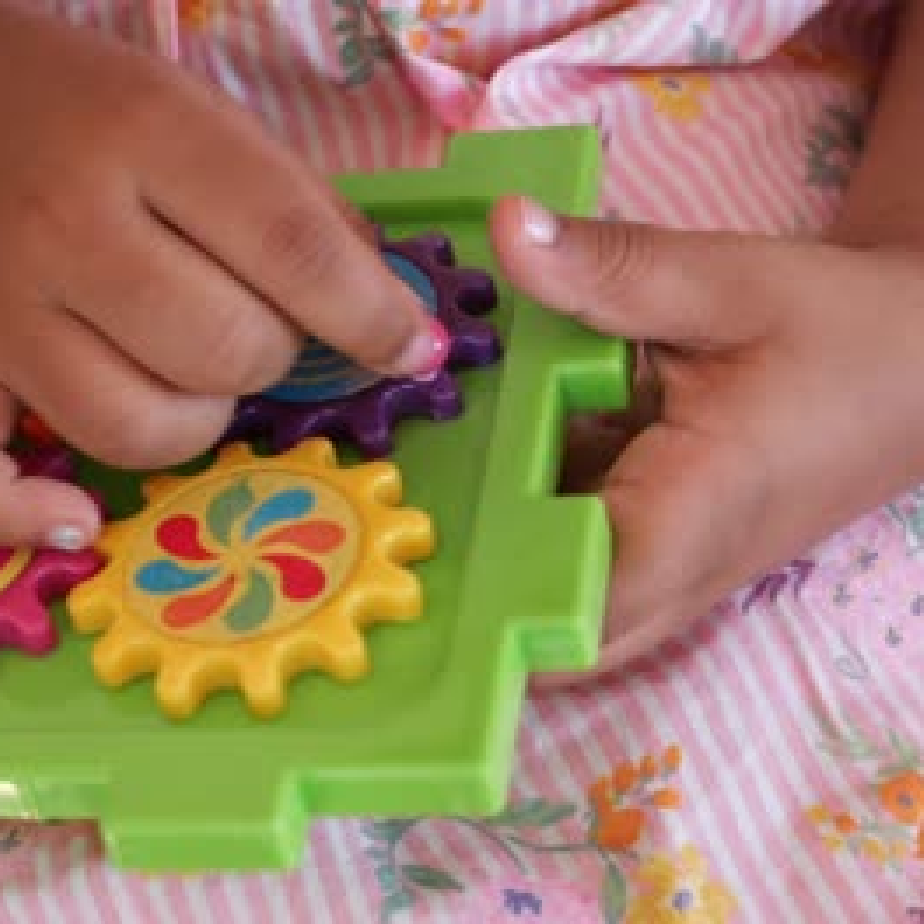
1. The purple gear at pixel (393, 393) — depth (millimeters)? Format: JSON
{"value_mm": 501}
